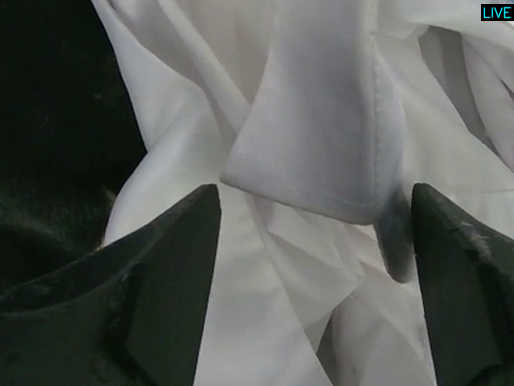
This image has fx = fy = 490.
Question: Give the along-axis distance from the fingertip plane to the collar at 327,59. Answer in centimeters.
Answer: ~1.0 cm.

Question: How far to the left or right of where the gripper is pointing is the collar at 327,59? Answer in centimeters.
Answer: Right 0.4 cm.

